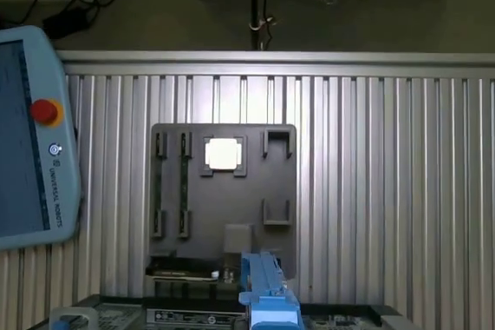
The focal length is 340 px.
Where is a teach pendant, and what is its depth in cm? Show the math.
Location: (11, 140)
Edge pixels: (24, 26), (24, 246)
Size in pixels = 246 - 26 = 220 px
Real size ≈ 29.7 cm
Depth = focal length * real size / size in pixels = 340 * 29.7 / 220 = 45.9 cm
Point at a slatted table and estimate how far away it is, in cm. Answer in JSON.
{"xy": [401, 175], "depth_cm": 48.2}
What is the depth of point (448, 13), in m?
1.32
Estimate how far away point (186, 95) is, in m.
0.50
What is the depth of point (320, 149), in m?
0.49
